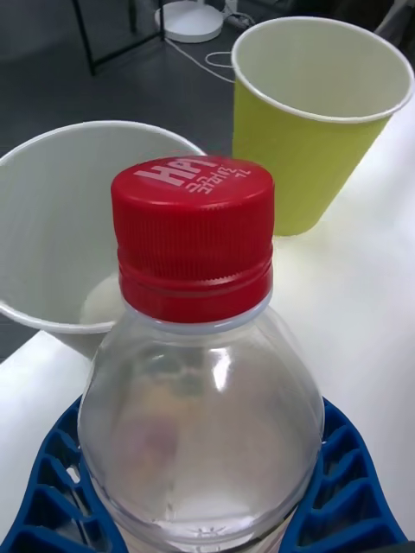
the point at (34, 171)/the point at (144, 55) farther from lens:
the point at (144, 55)
the point at (182, 0) → the point at (15, 368) length:
2.9 meters
range to the point at (15, 368):
0.4 meters
camera-to-point at (64, 354) distance:
0.4 meters
depth of the point at (182, 0):
2.4 meters
lens-to-point at (73, 60) distance:
2.1 meters
distance from camera to the point at (48, 34):
2.2 meters
